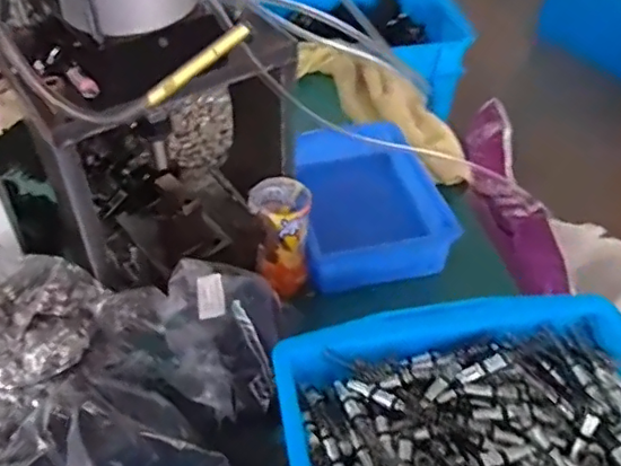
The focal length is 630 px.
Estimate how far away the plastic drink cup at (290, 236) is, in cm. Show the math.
Edges: (288, 176), (281, 298)
Physical size ≈ 14.6 cm
Size in pixels = sqrt((288 - 281)^2 + (298 - 176)^2) = 122 px
Distance = focal length * physical size / size in pixels = 630 * 14.6 / 122 = 75.4 cm
